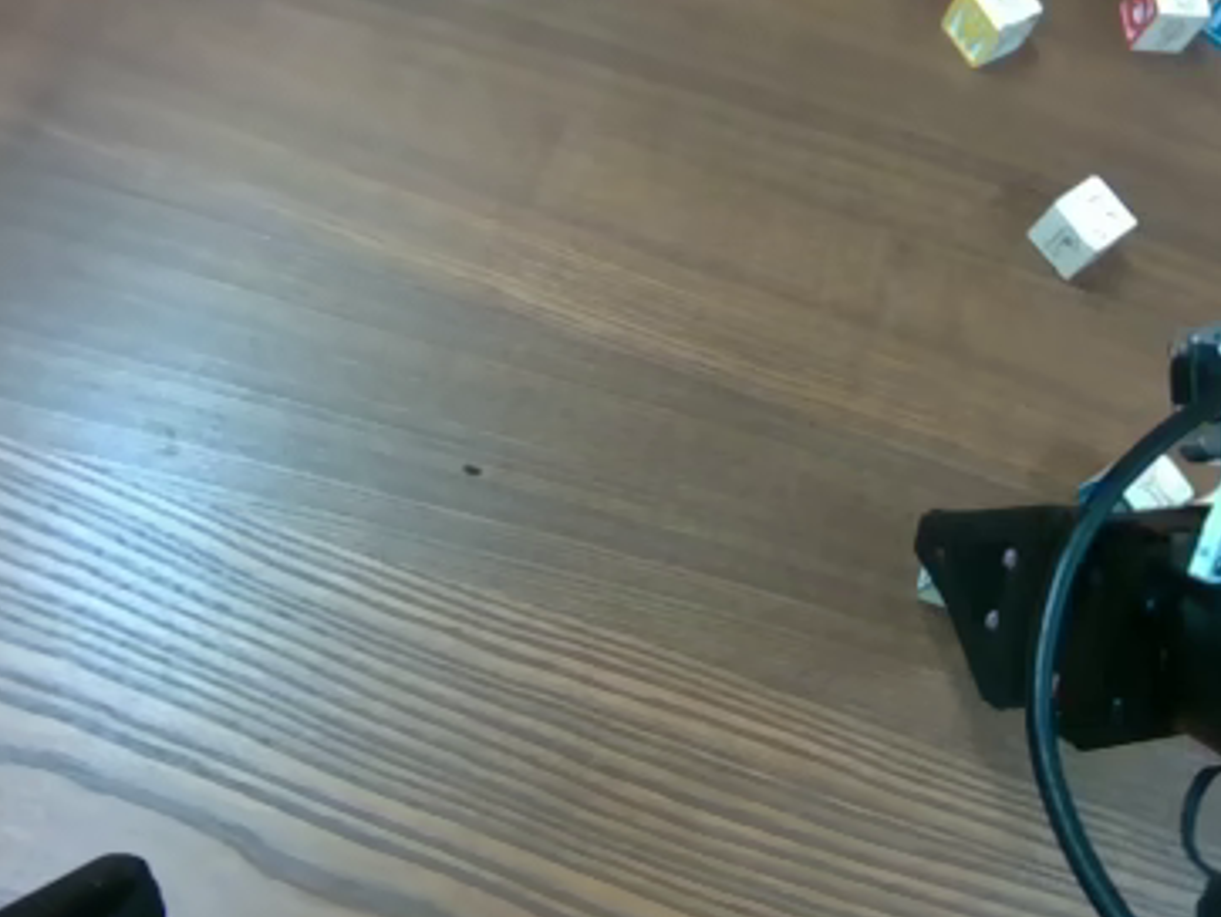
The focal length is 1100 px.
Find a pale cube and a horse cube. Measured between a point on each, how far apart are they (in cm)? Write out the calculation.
Pale cube: at (1087, 220), depth ≈ 49.8 cm
Horse cube: at (1161, 5), depth ≈ 54.2 cm
Gap across the image ≈ 13.2 cm
Depth gap = 54.2 - 49.8 = 4.4 cm
Straight-line distance = √(gap across the image² + depth gap²) = √(13.2² + 4.4²) = 13.9 cm
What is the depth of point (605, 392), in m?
0.463
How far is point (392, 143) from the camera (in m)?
0.477
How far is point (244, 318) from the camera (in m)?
0.444
